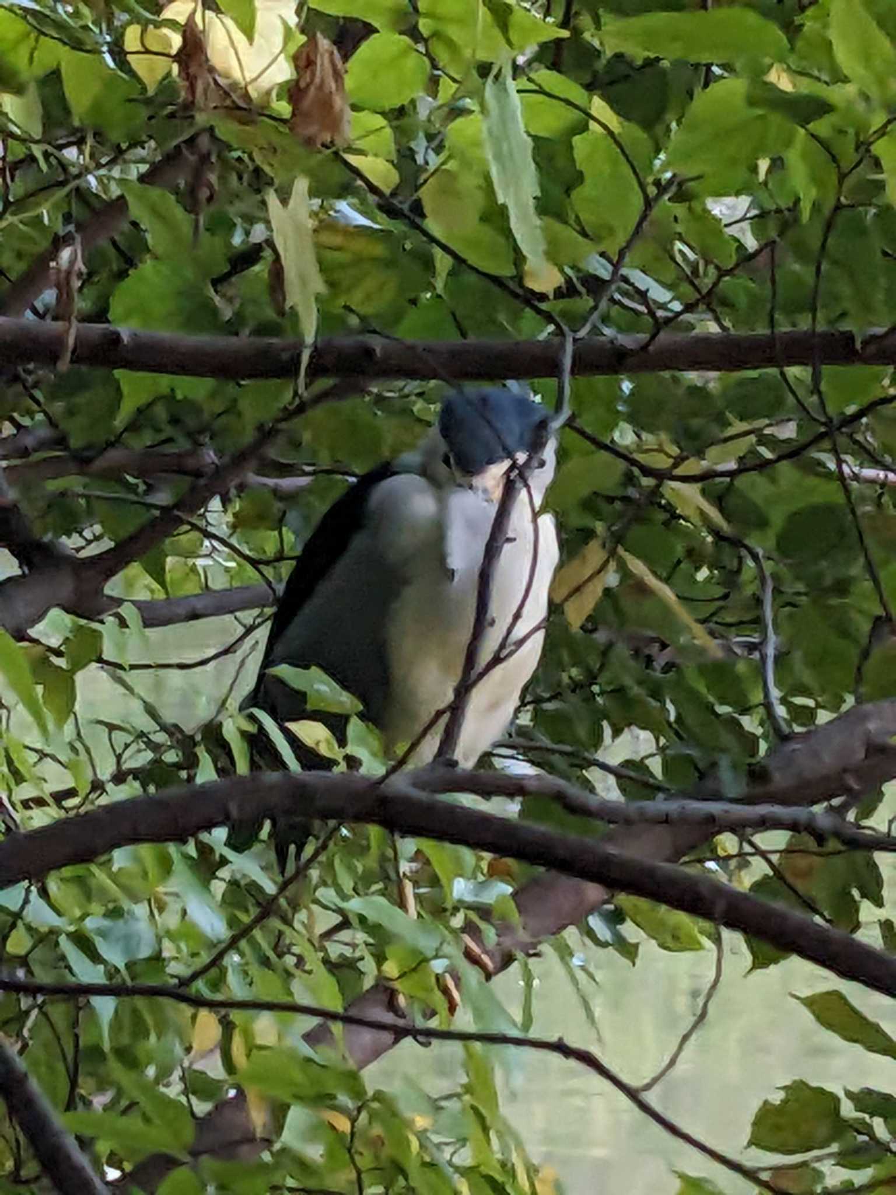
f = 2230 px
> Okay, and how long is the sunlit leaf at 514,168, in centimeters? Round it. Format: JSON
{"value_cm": 13}
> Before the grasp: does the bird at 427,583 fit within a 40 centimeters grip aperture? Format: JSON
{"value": true}
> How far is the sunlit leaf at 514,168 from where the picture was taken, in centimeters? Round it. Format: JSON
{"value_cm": 126}
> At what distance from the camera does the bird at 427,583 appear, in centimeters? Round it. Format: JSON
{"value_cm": 208}
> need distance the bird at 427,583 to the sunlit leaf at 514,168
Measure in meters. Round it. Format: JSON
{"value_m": 0.85}
